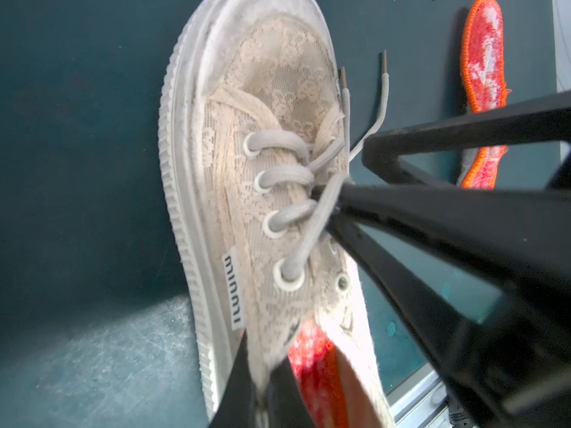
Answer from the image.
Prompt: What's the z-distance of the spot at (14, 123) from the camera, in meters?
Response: About 0.094 m.

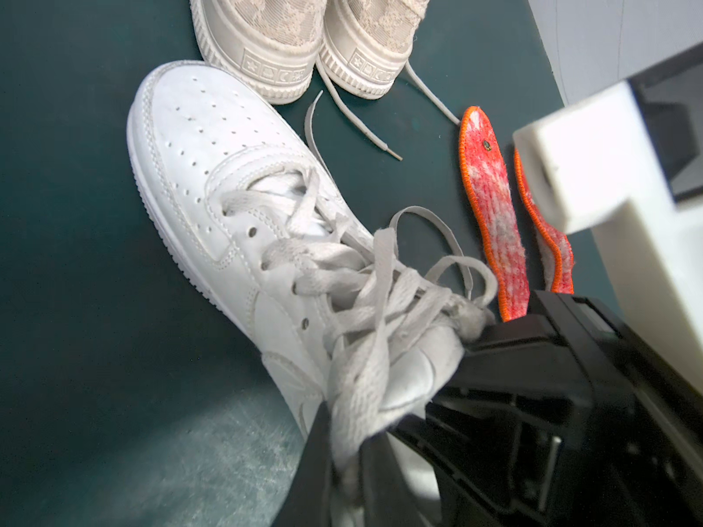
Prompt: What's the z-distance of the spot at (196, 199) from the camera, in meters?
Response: About 0.136 m.

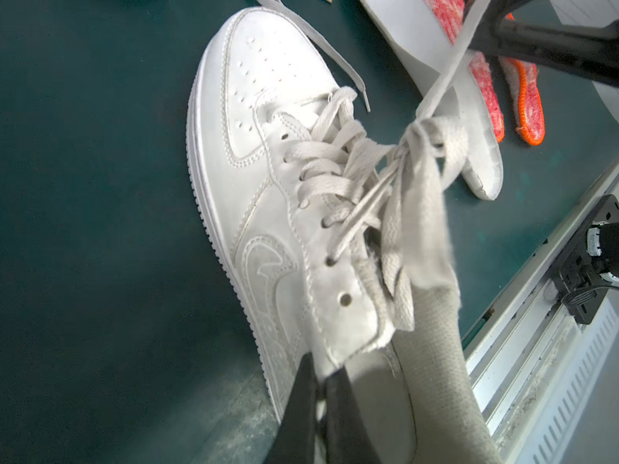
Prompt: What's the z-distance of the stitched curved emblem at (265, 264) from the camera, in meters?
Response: About 0.117 m.

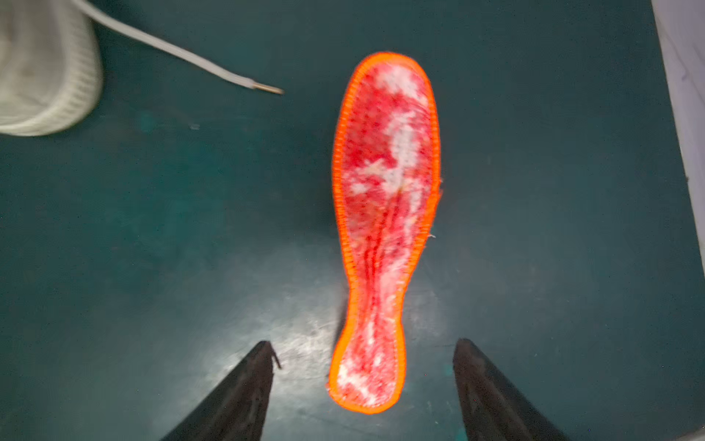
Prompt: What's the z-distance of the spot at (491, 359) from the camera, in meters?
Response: About 0.201 m.

